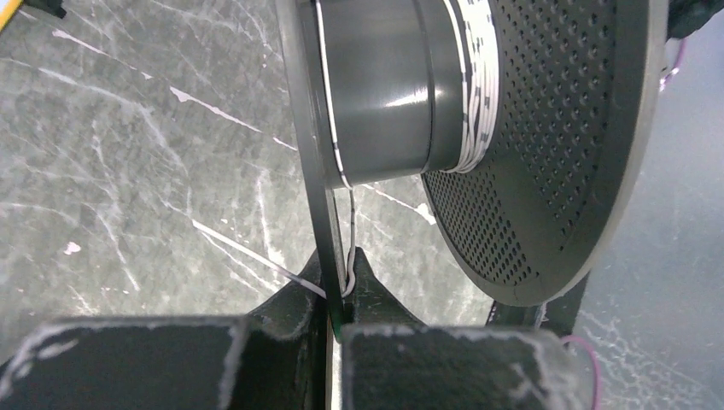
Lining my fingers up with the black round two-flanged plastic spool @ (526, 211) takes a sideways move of 6.3 cm to the right.
